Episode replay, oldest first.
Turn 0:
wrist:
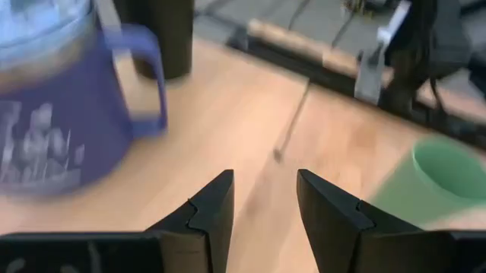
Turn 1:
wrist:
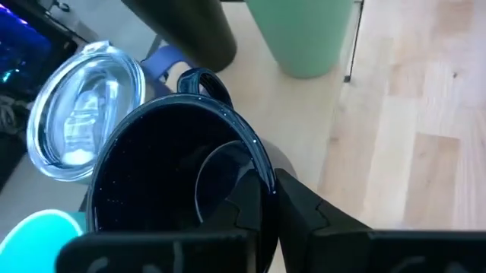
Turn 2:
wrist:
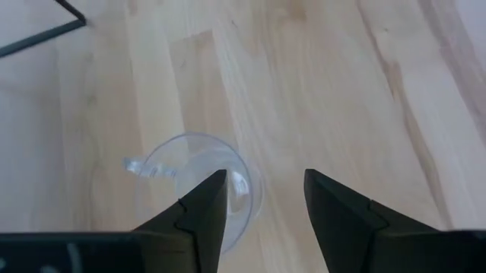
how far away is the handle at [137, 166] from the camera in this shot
24.3 cm

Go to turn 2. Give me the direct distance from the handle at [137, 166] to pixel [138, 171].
0.5 cm

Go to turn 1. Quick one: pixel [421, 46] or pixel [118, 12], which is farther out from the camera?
pixel [118, 12]

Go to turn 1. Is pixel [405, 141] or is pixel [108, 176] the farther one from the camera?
pixel [405, 141]

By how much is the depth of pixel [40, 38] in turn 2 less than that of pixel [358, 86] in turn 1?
6.9 cm

